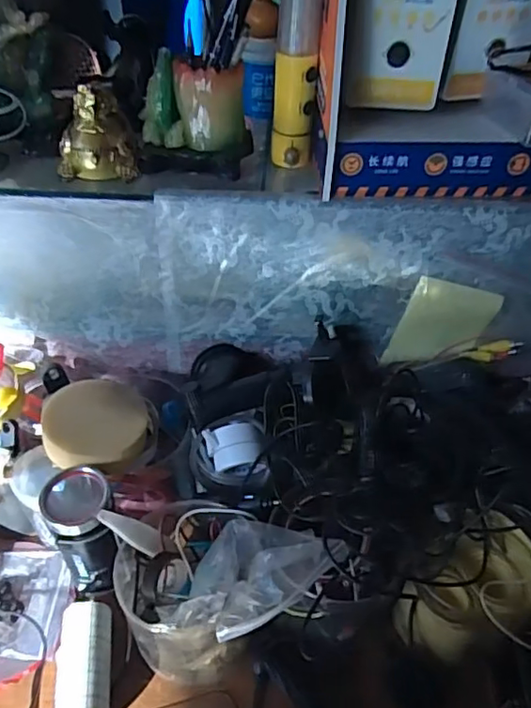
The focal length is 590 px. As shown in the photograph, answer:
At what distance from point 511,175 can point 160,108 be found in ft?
1.054

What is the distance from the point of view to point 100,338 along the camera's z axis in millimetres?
634

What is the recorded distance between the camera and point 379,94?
1.682 ft

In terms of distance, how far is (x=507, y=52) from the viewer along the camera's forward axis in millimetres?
520

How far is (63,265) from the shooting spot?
581 millimetres

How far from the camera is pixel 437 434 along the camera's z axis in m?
0.574

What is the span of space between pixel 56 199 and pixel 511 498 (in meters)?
0.497

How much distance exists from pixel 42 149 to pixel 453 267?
16.29 inches

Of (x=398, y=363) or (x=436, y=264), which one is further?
(x=398, y=363)

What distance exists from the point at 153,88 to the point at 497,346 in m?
0.419

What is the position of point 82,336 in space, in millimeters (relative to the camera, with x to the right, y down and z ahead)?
(-196, -19, 632)

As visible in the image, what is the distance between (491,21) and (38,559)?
66.7 centimetres

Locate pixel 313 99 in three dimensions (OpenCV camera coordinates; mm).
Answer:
(44, -235, 544)

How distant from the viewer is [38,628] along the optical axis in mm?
563

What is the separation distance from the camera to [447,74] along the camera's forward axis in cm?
52.2

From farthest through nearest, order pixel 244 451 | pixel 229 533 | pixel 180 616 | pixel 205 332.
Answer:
pixel 205 332, pixel 244 451, pixel 229 533, pixel 180 616

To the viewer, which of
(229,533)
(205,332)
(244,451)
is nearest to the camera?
(229,533)

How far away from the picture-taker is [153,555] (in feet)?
1.766

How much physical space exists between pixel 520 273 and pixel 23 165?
48.5 centimetres

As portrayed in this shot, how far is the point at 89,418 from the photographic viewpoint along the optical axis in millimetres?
573

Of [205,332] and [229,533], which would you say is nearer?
[229,533]

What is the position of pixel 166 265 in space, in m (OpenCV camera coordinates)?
(-0.096, -0.087, 0.575)

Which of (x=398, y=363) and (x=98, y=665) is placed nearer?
(x=98, y=665)
